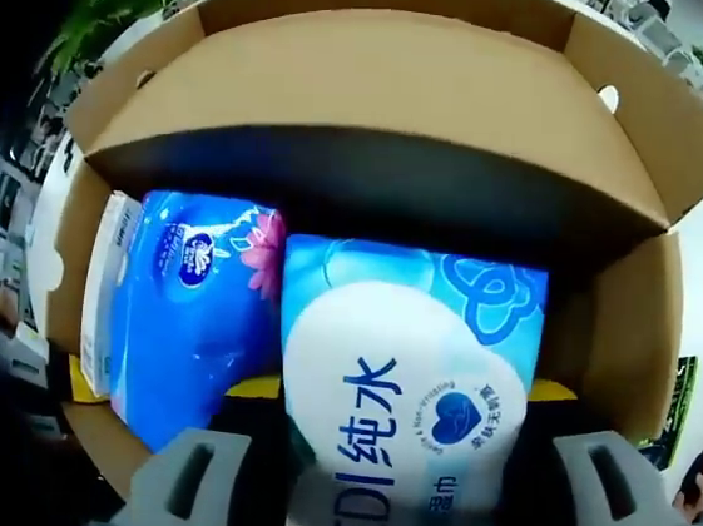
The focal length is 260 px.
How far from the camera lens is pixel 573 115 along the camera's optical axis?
0.056 metres

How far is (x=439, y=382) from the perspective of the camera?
65 mm

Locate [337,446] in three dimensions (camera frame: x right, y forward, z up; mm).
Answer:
(-6, 65, -55)

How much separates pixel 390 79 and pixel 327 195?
0.142ft

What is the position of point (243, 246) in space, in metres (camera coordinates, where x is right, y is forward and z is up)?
(-0.038, 0.087, 0.006)

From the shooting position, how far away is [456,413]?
0.064m

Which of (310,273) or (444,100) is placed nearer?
(444,100)

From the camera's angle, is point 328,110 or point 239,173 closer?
point 328,110

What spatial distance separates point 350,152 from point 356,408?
2.75 inches

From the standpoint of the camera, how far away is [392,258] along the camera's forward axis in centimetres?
8.0

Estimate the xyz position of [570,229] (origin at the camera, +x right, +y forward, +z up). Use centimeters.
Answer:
(6.9, 6.2, 1.1)

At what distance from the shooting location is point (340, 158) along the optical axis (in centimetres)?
6.8

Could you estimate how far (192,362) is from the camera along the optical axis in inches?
3.13

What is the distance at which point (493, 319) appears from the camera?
0.070m

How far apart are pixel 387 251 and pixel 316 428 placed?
59 mm

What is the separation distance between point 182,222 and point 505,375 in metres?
0.129

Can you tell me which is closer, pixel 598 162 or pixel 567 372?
pixel 598 162

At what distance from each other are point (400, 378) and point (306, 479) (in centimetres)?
5.0

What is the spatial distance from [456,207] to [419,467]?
82 mm

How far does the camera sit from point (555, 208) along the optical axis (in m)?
0.057

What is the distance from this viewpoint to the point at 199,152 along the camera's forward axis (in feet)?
0.251
